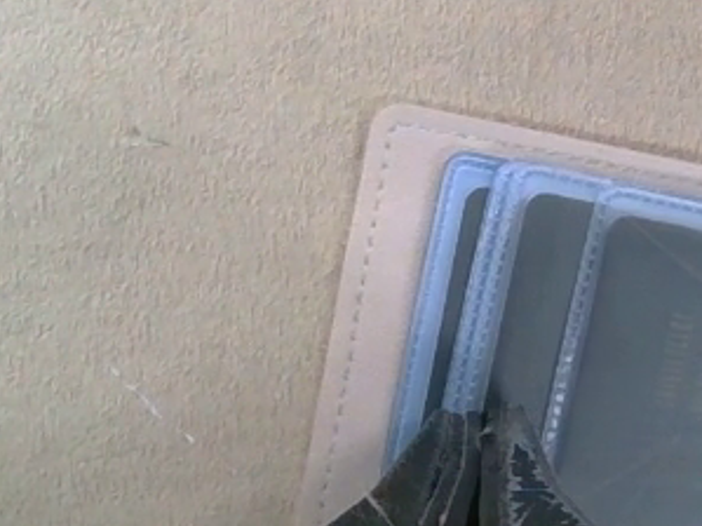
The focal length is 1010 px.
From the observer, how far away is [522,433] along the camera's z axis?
130 millimetres

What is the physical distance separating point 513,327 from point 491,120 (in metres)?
0.032

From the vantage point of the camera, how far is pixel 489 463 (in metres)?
0.116

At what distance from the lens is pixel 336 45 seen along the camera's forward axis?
15.1cm

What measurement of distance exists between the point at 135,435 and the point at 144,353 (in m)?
0.012

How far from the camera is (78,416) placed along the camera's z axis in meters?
0.156

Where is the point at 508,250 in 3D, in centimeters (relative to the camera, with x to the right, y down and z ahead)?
(2.5, -0.2, 15.6)

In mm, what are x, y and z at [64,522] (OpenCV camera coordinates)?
(-41, 38, 158)

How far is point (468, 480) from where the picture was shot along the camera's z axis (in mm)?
110

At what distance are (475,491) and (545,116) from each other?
7.0 cm

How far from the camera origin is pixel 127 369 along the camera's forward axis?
15.5cm

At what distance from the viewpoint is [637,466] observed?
161 millimetres

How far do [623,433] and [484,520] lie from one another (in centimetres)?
6.9

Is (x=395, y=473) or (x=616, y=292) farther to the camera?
(x=616, y=292)

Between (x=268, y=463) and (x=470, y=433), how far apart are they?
4.2 centimetres

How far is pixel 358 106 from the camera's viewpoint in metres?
0.153

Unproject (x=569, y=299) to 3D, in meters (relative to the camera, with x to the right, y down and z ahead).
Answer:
(0.035, 0.006, 0.157)

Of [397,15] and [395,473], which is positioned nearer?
[395,473]

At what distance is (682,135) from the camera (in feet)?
0.519

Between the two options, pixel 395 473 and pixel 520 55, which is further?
pixel 520 55

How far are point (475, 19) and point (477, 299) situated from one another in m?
0.043
